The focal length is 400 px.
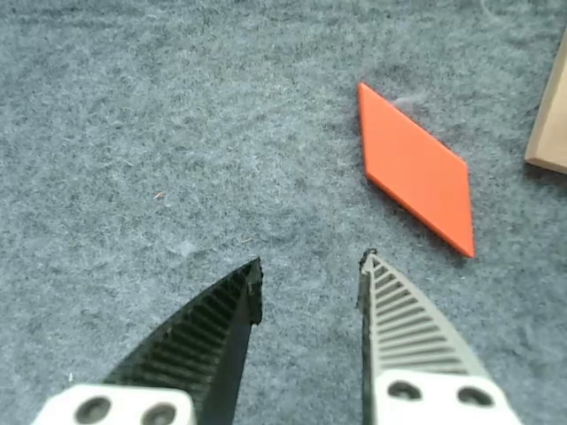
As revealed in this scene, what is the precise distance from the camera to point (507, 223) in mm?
149

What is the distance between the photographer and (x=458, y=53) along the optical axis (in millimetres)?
153

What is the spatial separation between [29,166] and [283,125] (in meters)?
0.111

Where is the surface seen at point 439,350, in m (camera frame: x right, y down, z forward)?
(0.034, 0.030, 0.087)

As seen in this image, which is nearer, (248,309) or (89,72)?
(248,309)

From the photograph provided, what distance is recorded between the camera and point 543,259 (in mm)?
147

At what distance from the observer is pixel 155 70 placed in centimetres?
16.7

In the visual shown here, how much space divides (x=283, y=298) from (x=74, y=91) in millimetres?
124

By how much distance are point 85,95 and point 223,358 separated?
0.135 meters

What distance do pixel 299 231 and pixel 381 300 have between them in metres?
0.056

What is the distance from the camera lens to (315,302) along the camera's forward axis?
0.154 metres

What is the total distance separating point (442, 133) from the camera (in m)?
0.153

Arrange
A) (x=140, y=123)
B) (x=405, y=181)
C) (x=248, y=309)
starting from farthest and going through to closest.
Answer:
(x=140, y=123) > (x=405, y=181) > (x=248, y=309)

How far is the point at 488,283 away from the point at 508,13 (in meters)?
0.102

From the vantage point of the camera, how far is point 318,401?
153 millimetres

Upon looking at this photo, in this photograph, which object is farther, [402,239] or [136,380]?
[402,239]

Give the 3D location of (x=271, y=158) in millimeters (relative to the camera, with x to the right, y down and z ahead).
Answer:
(-4, -22, 158)

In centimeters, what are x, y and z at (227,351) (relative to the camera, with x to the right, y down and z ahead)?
(-1.3, 3.3, 9.5)

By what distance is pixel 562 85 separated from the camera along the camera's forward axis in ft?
0.460

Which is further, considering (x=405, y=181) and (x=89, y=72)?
(x=89, y=72)

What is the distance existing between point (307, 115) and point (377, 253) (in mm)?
60

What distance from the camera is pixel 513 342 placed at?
0.478ft

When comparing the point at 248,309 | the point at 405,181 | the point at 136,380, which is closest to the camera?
the point at 136,380
